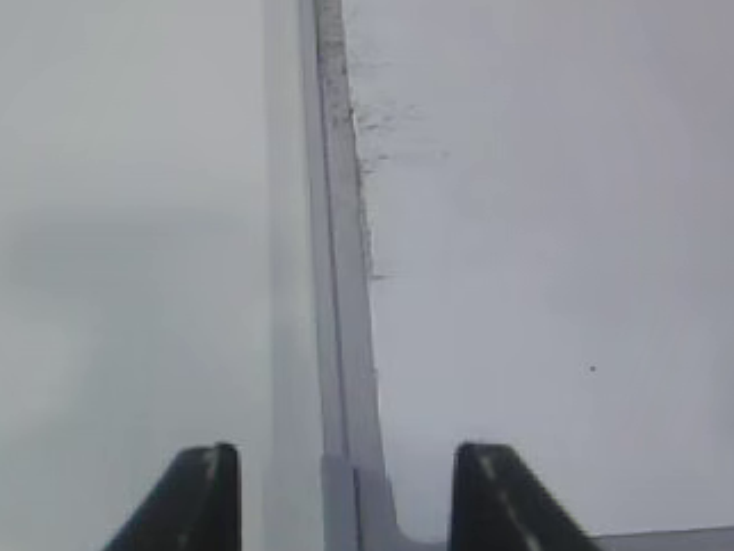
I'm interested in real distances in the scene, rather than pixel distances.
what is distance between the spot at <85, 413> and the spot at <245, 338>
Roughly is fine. ~6 cm
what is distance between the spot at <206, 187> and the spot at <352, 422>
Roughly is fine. ~12 cm
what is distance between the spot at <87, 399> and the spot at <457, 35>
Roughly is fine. ~21 cm
